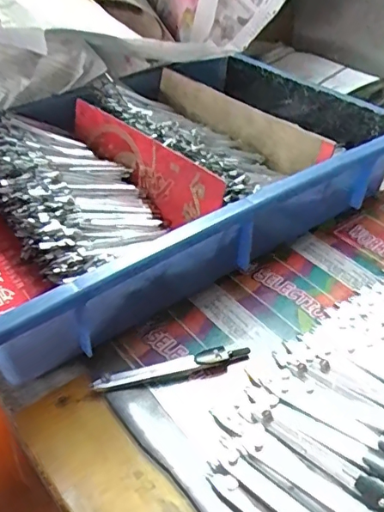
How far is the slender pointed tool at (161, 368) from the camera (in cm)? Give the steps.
Opposite edges: (92, 389), (250, 349)
True size across the line of sight ≈ 11.5 cm
Size in pixels = √((250 - 92)² + (389 - 349)²) = 163 px
Focal length ≈ 500 px
Depth = focal length · true size / size in pixels = 500 · 11.5 / 163 = 35.3 cm
